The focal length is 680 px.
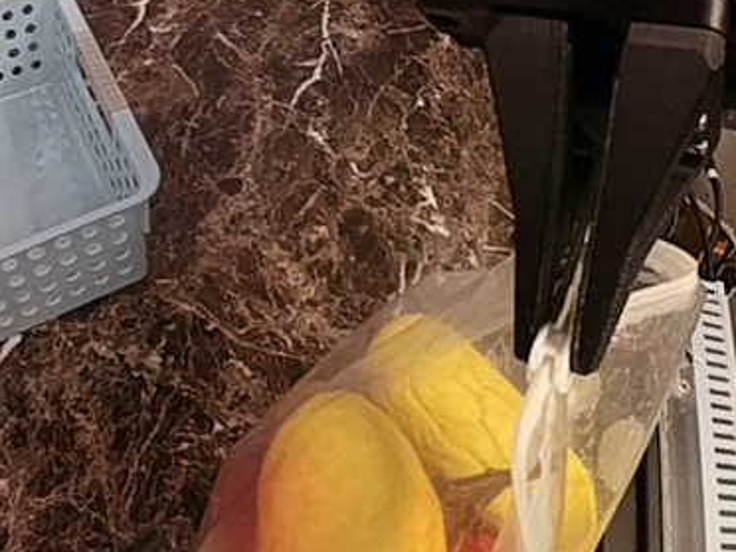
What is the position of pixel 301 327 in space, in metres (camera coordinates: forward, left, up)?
(0.392, 0.038, -0.030)

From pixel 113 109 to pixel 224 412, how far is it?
173 millimetres

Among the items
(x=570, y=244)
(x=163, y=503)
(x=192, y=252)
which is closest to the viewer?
(x=570, y=244)

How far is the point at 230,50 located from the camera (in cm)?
51.2

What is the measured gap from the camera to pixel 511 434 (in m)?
0.238

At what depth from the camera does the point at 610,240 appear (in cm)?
13.5

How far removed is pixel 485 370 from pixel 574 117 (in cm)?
12.9

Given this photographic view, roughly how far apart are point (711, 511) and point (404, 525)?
0.287 m

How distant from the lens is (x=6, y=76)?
1.402 feet

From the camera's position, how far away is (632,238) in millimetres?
134

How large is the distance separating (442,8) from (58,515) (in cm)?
29.8

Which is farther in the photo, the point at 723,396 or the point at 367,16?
the point at 367,16

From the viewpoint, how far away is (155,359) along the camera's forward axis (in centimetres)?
36.4

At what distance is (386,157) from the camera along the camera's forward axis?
47.9cm

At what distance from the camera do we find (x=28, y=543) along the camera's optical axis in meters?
0.295

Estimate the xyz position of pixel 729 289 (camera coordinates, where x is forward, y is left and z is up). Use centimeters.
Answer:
(46.4, -27.2, -1.5)

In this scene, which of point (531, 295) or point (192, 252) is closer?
point (531, 295)

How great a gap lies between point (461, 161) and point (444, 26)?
1.112 feet

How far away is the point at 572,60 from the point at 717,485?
34.1 centimetres

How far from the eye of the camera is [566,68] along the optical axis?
0.440ft

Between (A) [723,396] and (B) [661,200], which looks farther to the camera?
(A) [723,396]

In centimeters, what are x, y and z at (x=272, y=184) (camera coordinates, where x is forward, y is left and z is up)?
(44.6, 6.4, 6.0)

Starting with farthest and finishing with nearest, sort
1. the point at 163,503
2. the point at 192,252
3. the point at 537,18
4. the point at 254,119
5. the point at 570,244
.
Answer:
the point at 254,119
the point at 192,252
the point at 163,503
the point at 570,244
the point at 537,18
